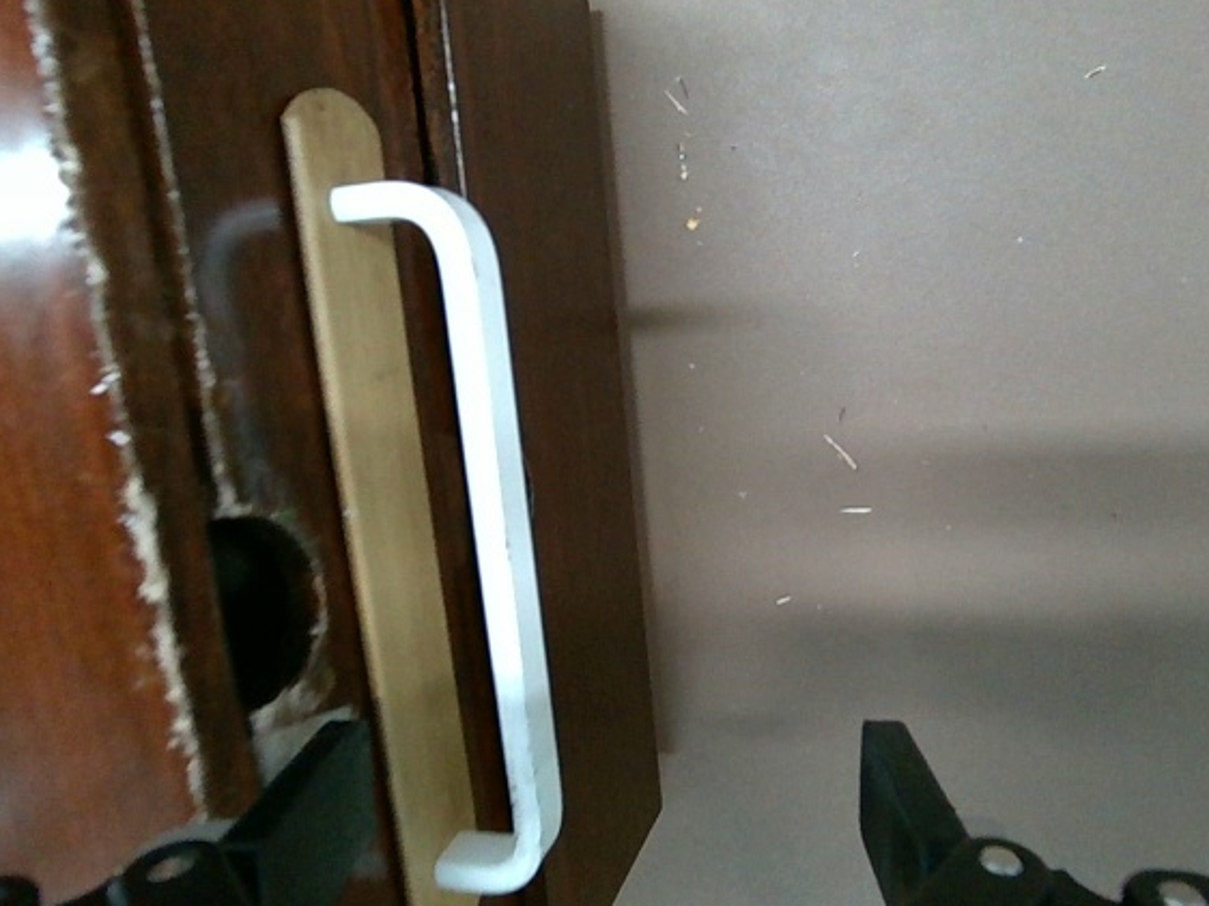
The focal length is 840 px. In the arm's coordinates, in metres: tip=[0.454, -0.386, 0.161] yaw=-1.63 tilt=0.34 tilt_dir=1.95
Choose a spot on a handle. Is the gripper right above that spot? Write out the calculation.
Handle: pixel (482, 864)
Where the gripper would land: (775, 491)
Error right in the picture: about -0.040 m
Error up in the picture: about -0.046 m
Picture right, in the arm's axes = (cos(yaw), sin(yaw)) = (cos(-1.63), sin(-1.63)) = (-0.059, -0.998)
Picture up, in the arm's axes = (-sin(yaw), cos(yaw)) = (0.998, -0.059)
Move = error right * picture right + error up * picture up = -0.040 * (-0.059, -0.998) + (-0.046) * (0.998, -0.059) = (-0.044, 0.043) m
Target = tip + move = (0.454, -0.386) + (-0.044, 0.043) = (0.410, -0.343) m
Length of the move = sqrt((-0.044)^2 + 0.043^2) = 0.062 m
Lined up (within 0.02 m)? 0.062 >= 0.02, so no
